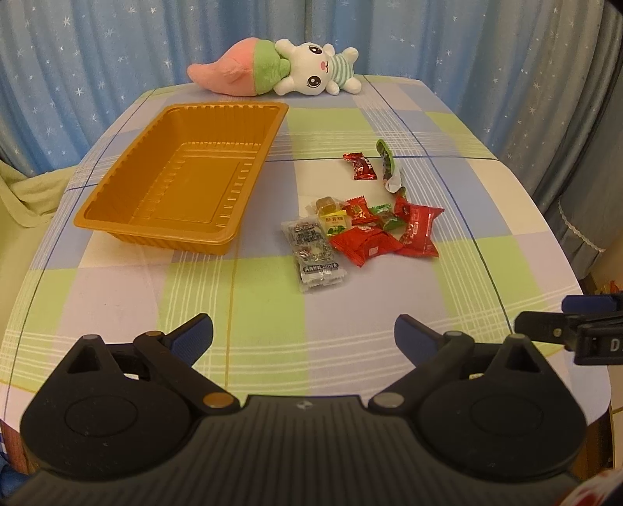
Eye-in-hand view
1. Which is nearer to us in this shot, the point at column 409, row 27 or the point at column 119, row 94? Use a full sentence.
Between the point at column 409, row 27 and the point at column 119, row 94, the one closer to the camera is the point at column 409, row 27.
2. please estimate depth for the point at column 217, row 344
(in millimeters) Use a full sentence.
The distance from the camera to the point at column 217, row 344 comes out to 249 millimeters.
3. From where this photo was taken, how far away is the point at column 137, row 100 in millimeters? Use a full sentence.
From the lens, the point at column 137, row 100 is about 622 millimeters away.
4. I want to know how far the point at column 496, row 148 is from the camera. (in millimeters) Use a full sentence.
From where the picture was taken, the point at column 496, row 148 is about 1013 millimeters away.
